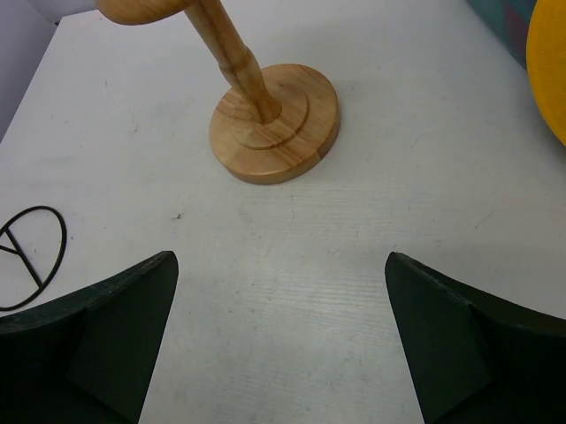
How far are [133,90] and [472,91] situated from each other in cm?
45.8

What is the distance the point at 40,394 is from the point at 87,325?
0.059ft

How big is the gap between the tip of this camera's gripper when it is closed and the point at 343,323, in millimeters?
186

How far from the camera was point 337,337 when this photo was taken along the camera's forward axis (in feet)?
0.996

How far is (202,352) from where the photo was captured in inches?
13.23

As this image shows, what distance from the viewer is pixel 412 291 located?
0.116m

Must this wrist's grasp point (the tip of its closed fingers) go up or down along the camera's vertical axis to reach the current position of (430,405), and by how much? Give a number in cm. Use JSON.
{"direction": "down", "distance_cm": 4.0}

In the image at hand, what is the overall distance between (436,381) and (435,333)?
0.014 meters

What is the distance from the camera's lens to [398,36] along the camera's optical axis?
409 mm

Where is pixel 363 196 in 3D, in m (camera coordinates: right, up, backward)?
(0.082, 0.014, -0.346)

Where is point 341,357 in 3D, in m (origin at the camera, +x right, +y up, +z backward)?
(0.052, -0.125, -0.297)

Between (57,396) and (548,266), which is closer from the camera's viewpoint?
(57,396)

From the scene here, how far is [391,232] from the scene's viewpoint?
0.324m

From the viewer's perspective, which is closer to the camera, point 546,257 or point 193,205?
point 546,257

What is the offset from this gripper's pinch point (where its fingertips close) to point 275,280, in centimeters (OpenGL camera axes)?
(-0.3, -4.9, -19.2)

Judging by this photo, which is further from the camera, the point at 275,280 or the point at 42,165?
the point at 42,165

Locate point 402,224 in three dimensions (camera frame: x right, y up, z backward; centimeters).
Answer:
(11.3, -1.3, -32.4)

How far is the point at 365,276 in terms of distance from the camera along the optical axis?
316 mm

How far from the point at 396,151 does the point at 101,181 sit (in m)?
0.381

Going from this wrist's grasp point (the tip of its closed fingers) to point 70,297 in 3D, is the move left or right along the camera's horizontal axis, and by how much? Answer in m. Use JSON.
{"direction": "left", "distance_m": 0.055}

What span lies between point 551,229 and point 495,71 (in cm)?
17.2

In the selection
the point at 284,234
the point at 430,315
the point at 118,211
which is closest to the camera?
the point at 430,315

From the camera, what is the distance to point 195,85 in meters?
0.485

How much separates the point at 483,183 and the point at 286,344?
0.232 m

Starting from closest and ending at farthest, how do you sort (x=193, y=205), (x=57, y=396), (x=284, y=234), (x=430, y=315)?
(x=57, y=396), (x=430, y=315), (x=284, y=234), (x=193, y=205)

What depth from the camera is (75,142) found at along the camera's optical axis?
52.0 cm

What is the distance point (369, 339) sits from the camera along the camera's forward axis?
0.970 feet
